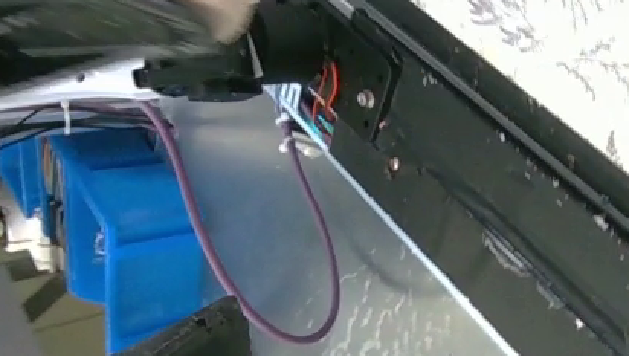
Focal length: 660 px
Input: The spot at (x=507, y=210) further away than the spot at (x=397, y=19)?
Output: No
Input: Give me the range from the camera to the spot at (x=78, y=158). Give it in centimetres.
Output: 86.7
Input: What's the depth of the spot at (x=367, y=135) in this frame? Give it in centimetres.
Output: 52.6
